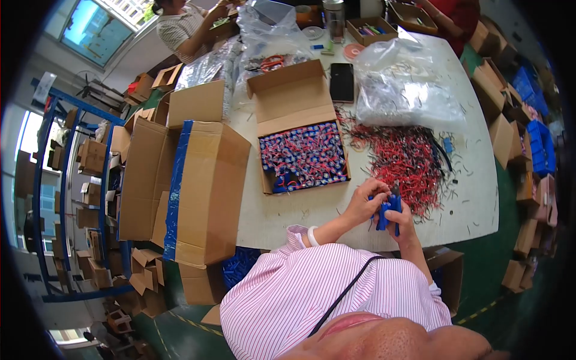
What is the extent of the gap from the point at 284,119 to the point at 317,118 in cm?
8.9

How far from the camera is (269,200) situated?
0.51 metres

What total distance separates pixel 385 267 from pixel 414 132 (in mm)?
380

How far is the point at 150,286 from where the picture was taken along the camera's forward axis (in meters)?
1.34

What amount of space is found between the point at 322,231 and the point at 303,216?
97mm

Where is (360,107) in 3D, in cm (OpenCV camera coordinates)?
(19.5, -19.2, 44.5)

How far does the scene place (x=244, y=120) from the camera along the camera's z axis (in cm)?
58.3

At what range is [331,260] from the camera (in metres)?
0.30

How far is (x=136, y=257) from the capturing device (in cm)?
148.1

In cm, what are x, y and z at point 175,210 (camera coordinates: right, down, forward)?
(-26.8, 7.5, 37.9)

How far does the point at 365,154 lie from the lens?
466mm

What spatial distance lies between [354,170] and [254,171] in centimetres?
28.3

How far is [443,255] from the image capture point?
584 mm

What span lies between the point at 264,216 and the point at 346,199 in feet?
0.75

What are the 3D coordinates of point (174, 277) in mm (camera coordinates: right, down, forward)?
(-1264, 1092, 1552)

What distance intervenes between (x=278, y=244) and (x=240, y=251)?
39.0cm

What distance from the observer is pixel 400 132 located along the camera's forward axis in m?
0.44

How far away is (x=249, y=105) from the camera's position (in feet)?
1.93
